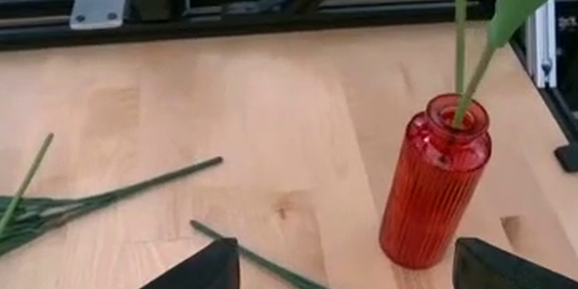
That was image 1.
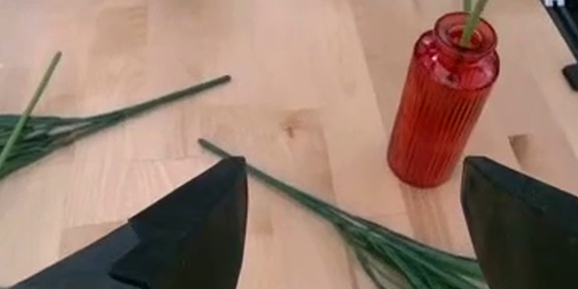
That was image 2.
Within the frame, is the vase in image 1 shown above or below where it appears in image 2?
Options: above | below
below
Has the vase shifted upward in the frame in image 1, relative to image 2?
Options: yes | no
no
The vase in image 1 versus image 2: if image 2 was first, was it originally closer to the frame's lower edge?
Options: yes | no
no
